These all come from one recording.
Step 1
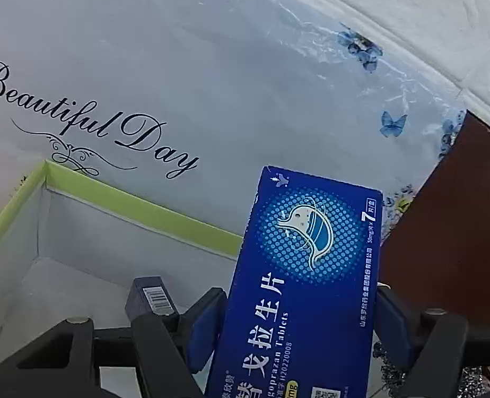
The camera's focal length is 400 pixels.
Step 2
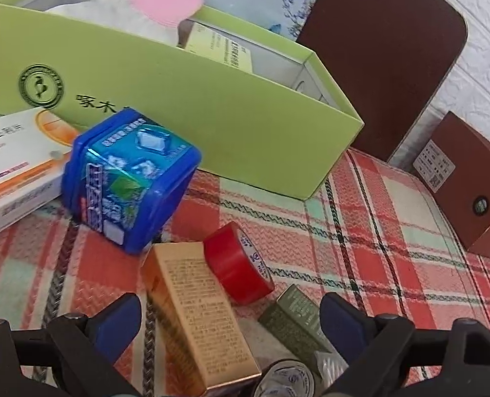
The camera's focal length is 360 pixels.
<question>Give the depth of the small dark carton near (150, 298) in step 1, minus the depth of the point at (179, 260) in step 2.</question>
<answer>7.8 centimeters</answer>
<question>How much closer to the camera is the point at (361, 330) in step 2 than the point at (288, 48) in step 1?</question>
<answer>11.4 centimeters</answer>
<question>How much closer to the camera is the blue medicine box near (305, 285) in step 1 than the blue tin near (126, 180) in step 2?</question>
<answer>2.8 centimeters</answer>
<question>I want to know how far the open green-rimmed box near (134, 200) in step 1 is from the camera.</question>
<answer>Approx. 25.6 centimeters</answer>
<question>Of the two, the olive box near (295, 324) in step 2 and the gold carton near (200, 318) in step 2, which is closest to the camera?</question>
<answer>The gold carton</answer>
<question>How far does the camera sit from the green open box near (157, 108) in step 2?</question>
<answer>Approx. 23.6 centimeters</answer>
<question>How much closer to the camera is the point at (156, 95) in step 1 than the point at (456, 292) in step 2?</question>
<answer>9.2 centimeters</answer>
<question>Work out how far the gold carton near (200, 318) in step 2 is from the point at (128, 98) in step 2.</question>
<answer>Approx. 15.1 centimeters</answer>
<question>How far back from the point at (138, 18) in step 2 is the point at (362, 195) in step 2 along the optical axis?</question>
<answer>Approx. 8.6 centimeters</answer>
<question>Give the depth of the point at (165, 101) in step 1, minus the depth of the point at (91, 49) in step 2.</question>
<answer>3.3 centimeters</answer>
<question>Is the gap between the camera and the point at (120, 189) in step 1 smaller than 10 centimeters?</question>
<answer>No</answer>
